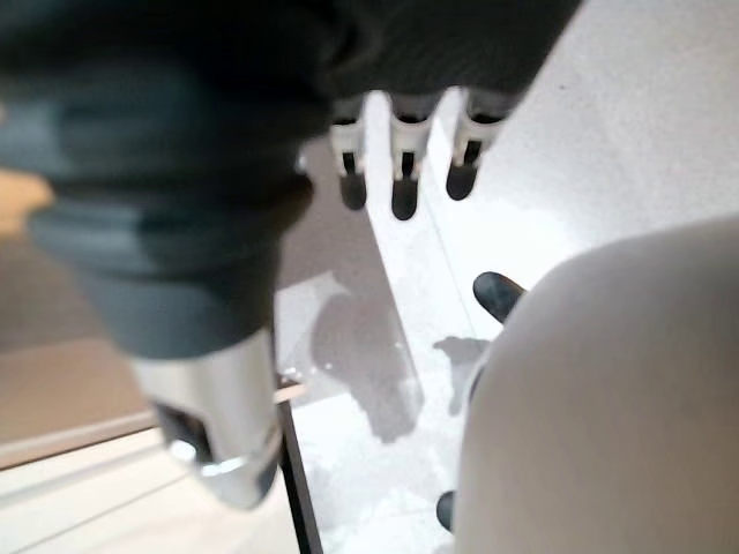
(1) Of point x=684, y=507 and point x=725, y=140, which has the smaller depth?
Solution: point x=684, y=507
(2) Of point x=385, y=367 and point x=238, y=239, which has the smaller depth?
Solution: point x=238, y=239
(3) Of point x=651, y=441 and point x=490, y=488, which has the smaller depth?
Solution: point x=651, y=441
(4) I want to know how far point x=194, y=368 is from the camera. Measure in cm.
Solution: 7.1
